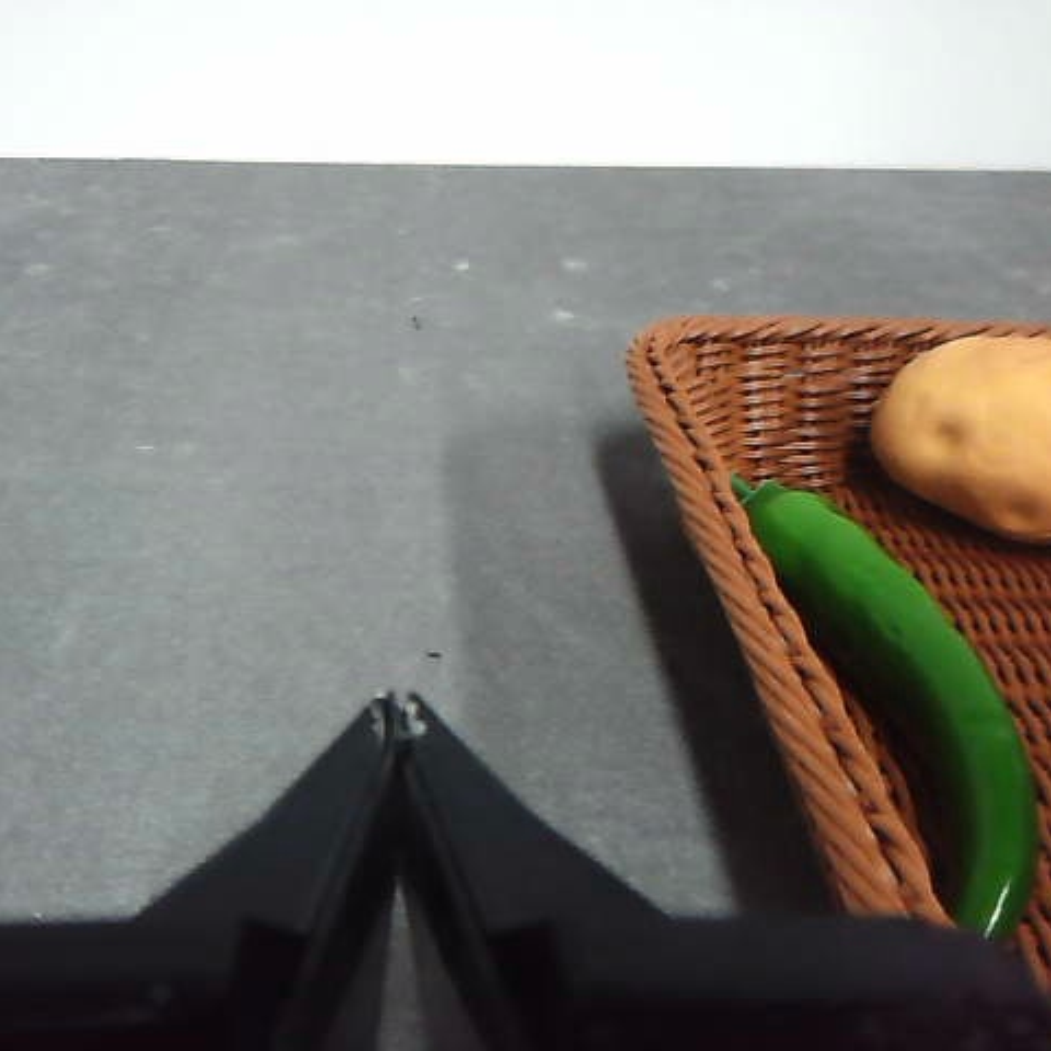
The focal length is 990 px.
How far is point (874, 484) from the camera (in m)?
0.36
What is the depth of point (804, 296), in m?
0.54
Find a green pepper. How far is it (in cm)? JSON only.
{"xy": [896, 668], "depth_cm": 25.7}
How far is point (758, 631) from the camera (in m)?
0.23
